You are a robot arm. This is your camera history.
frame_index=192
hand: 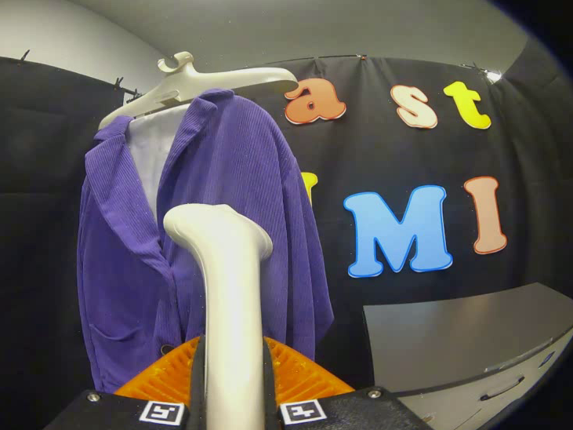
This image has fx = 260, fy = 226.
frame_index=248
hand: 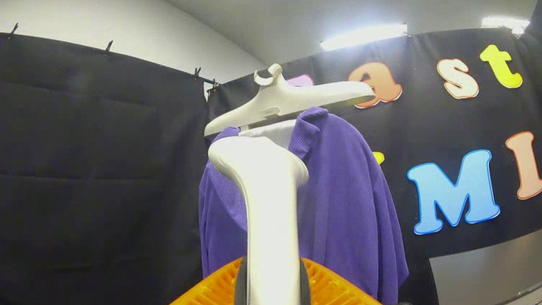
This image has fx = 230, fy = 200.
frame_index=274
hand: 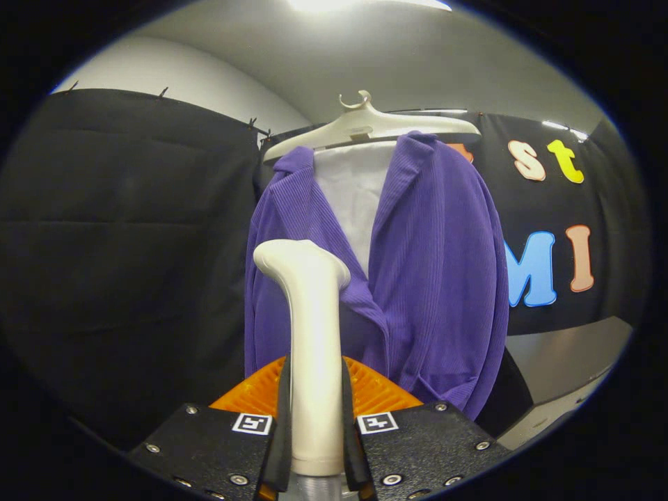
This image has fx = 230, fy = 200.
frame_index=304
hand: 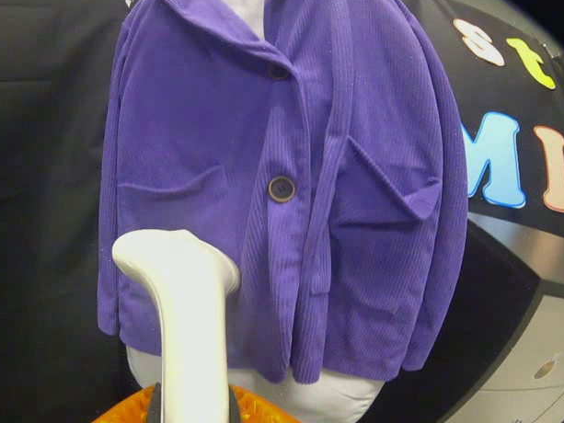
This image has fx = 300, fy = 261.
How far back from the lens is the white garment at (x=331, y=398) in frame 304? The camera is 9.7 inches from the white garment at (x=331, y=398) in frame 304.
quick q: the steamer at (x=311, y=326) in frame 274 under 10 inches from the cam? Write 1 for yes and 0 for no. 1
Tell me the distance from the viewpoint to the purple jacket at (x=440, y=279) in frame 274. 8.7 inches, roughly.
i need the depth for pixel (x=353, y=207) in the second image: Pixel (x=353, y=207) in the second image sits about 12.9 inches away.
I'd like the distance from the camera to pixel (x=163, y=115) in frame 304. About 10.4 inches.
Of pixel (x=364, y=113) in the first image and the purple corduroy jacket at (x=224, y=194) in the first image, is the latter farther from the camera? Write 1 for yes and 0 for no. 0
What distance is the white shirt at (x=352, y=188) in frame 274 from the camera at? Around 11.5 inches.
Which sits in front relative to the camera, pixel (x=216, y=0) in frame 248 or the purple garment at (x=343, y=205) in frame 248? That's the purple garment at (x=343, y=205) in frame 248.
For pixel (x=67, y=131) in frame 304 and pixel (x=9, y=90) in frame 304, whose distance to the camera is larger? Pixel (x=67, y=131) in frame 304 is the farther one.
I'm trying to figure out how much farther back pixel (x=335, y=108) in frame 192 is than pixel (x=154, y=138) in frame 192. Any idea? Just about 22.9 inches.
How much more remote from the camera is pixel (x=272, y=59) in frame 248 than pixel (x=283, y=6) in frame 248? Just about 46.7 inches.
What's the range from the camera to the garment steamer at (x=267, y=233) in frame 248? Somewhere near 4.7 inches.
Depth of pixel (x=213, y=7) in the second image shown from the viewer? Approximately 80.6 inches.
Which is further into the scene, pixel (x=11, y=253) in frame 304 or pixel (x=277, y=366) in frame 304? The farther one is pixel (x=11, y=253) in frame 304.
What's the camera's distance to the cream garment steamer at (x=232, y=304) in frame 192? About 4.6 inches from the camera.
